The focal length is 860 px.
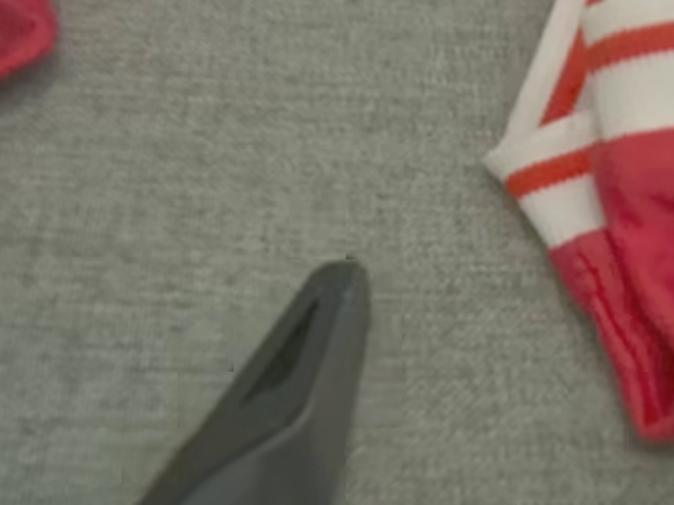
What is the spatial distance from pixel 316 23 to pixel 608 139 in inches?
2.03

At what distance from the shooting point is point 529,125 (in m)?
0.114

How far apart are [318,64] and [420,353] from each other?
49 millimetres

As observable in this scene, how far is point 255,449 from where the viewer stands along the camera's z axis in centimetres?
7.9

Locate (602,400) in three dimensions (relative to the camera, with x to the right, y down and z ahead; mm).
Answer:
(31, 18, 98)

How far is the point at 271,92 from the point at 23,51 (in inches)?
1.23

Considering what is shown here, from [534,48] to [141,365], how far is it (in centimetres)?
7.5

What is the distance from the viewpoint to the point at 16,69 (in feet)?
0.412

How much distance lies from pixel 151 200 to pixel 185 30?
0.104ft

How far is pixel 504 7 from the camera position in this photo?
5.38 inches

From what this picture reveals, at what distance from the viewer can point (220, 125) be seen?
4.76 inches

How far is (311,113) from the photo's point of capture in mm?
122

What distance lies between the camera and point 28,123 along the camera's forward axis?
12.0 cm

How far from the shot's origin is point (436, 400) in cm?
9.8

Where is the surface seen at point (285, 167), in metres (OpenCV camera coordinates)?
(-0.006, -0.011, 0.117)

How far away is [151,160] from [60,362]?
0.029m

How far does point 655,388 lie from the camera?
0.094 metres

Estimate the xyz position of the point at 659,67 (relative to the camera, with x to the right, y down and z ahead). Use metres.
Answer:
(0.040, -0.024, 0.103)
